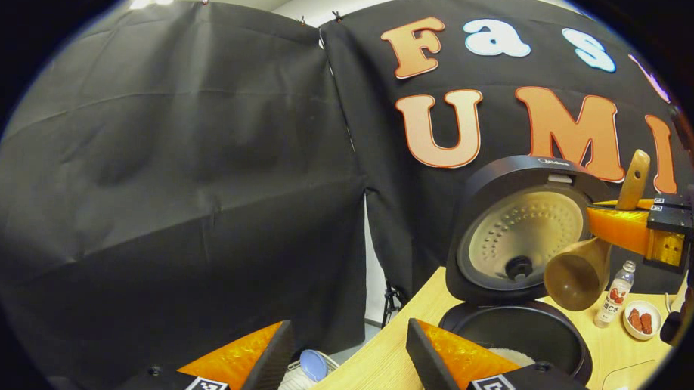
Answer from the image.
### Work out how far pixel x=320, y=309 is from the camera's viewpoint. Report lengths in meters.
0.94

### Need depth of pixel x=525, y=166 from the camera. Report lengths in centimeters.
20

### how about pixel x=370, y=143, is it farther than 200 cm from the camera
no

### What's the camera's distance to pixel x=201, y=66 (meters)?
0.55

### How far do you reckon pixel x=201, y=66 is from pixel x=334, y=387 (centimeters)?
98

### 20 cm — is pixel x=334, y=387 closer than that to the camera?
no

